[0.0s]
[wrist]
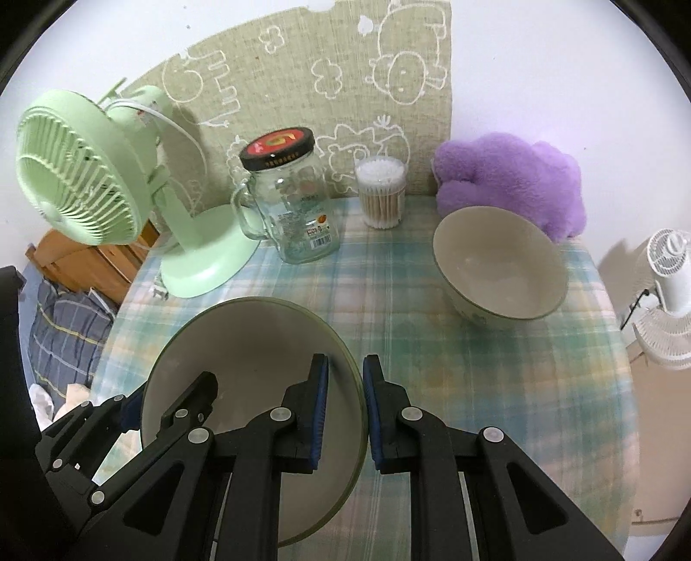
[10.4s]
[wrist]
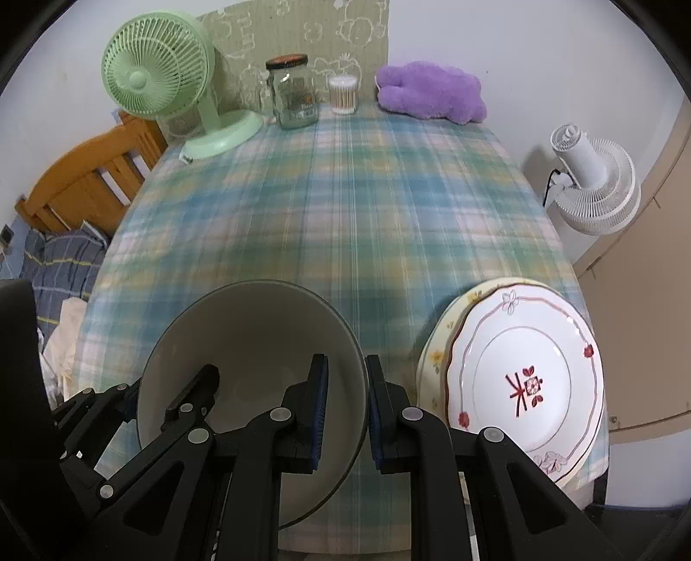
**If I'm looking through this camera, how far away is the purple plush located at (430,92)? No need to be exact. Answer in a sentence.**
From the lens, the purple plush located at (430,92) is about 15 inches away.

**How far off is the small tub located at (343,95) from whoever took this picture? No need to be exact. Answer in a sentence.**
In this image, the depth of the small tub located at (343,95) is roughly 16 inches.

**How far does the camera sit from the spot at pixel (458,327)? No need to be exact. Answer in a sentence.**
Relative to the camera, the spot at pixel (458,327) sits at a depth of 8 inches.

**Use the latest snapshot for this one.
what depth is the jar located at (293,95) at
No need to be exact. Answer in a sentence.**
The z-distance from the camera to the jar located at (293,95) is 14 inches.

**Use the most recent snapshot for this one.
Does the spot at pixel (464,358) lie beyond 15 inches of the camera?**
no

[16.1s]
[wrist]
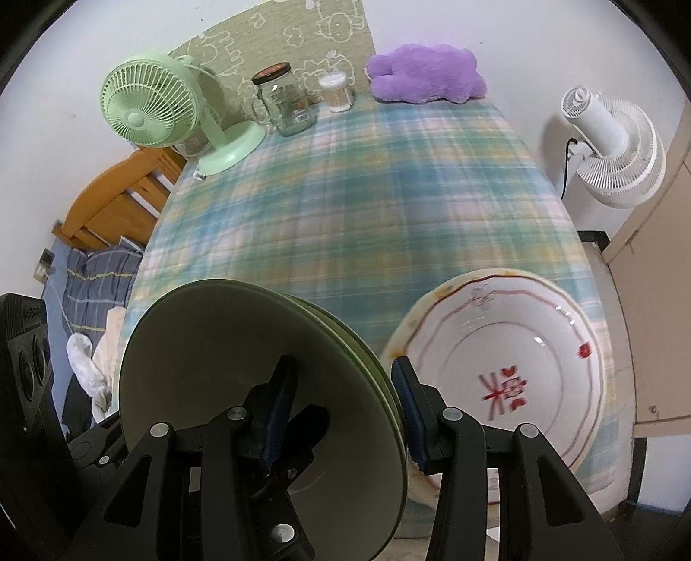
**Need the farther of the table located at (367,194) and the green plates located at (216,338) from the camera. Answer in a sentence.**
Checking the table located at (367,194) against the green plates located at (216,338), the farther from the camera turns out to be the table.

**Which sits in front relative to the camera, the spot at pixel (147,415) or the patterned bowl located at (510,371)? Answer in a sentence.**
Comparing the spot at pixel (147,415) and the patterned bowl located at (510,371), the smaller distance from the camera belongs to the spot at pixel (147,415).

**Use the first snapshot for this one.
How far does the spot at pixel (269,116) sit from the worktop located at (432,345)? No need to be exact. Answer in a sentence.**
The Euclidean distance from the worktop located at (432,345) to the spot at pixel (269,116) measures 13 inches.

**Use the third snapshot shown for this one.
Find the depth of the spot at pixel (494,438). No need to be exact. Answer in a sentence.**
The range from the camera to the spot at pixel (494,438) is 3 inches.

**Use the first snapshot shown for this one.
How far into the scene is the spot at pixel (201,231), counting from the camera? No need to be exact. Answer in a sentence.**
The depth of the spot at pixel (201,231) is 14 inches.

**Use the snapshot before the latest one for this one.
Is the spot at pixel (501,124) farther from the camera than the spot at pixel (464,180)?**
yes

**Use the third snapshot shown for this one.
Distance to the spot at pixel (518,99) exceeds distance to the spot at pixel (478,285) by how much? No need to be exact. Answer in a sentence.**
From the camera, the spot at pixel (518,99) is more distant than the spot at pixel (478,285) by 8 inches.

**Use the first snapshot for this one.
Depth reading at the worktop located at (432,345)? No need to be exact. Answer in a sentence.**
From the lens, the worktop located at (432,345) is about 9 inches away.

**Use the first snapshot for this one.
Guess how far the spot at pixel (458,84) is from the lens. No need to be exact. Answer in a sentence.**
The distance from the camera to the spot at pixel (458,84) is 9 inches.

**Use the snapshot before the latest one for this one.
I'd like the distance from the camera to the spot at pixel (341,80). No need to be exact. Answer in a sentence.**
Relative to the camera, the spot at pixel (341,80) sits at a depth of 15 inches.

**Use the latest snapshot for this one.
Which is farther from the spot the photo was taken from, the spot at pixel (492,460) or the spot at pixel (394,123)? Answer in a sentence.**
From the camera's viewpoint, the farther of the spot at pixel (492,460) and the spot at pixel (394,123) is the spot at pixel (394,123).

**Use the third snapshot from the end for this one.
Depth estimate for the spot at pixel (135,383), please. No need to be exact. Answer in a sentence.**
Along the camera's viewing axis, the spot at pixel (135,383) is 10 inches out.

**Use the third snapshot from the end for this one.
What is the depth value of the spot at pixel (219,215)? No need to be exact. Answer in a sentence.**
The distance between the lens and the spot at pixel (219,215) is 14 inches.

